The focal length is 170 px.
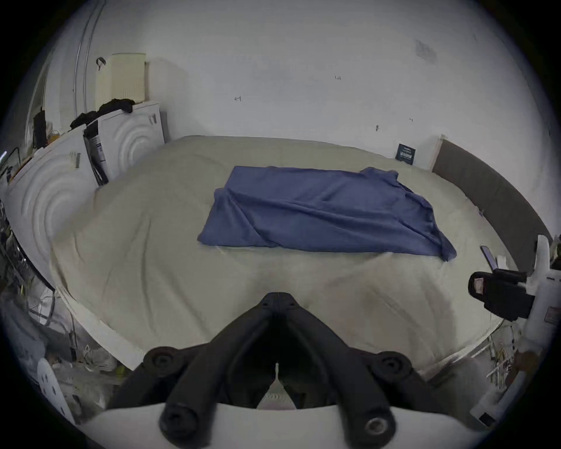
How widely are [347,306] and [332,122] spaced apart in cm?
111.3

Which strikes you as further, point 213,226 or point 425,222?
point 425,222

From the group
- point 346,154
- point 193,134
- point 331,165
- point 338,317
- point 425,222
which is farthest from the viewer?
point 193,134

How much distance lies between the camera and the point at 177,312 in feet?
0.604

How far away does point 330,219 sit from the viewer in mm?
337

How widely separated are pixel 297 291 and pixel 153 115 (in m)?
1.372

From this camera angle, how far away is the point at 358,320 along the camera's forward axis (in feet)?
0.638

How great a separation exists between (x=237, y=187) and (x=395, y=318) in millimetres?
448

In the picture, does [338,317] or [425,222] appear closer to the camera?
[338,317]

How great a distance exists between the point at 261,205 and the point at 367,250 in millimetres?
236

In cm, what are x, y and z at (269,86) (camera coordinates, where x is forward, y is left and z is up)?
(82.3, 7.1, 89.3)

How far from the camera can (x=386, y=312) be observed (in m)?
0.201

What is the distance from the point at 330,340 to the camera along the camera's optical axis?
0.197 feet

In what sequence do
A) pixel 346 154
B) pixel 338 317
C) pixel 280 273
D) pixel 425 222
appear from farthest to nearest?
pixel 346 154 → pixel 425 222 → pixel 280 273 → pixel 338 317

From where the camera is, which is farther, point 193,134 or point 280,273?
point 193,134

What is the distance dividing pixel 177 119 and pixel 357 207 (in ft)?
4.603

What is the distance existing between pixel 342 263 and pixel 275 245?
0.118 metres

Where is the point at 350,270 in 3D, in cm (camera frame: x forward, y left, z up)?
(25.7, -11.7, -7.6)

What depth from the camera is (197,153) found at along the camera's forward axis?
0.650m

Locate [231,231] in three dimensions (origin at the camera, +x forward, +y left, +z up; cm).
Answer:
(30.1, 9.3, -1.3)

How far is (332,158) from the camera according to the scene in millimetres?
688

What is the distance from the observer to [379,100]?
77.9 cm

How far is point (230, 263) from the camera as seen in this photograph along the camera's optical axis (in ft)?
0.836
